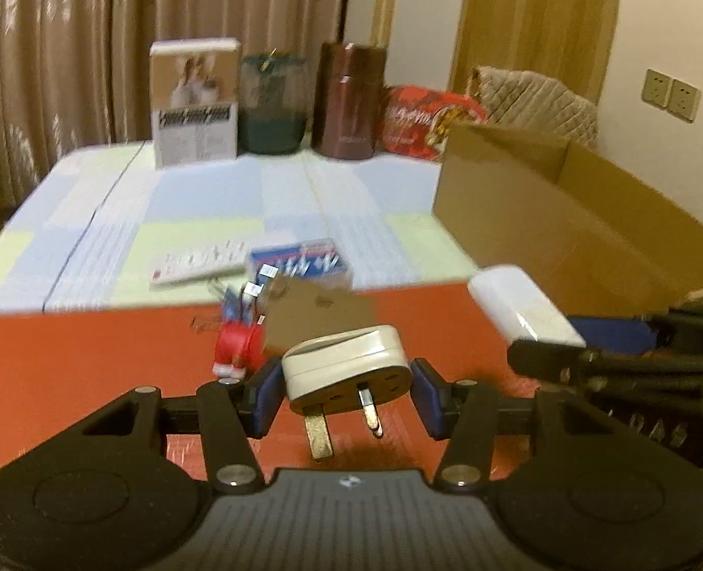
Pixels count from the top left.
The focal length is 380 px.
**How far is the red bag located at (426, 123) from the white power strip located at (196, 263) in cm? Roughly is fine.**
48

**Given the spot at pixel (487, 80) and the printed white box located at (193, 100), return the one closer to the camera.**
printed white box located at (193, 100)

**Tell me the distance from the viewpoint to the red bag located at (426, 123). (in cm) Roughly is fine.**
62

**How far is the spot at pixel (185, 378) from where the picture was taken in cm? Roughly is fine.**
25

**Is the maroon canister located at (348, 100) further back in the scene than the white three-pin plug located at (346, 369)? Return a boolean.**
True

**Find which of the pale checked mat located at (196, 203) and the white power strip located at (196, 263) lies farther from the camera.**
pale checked mat

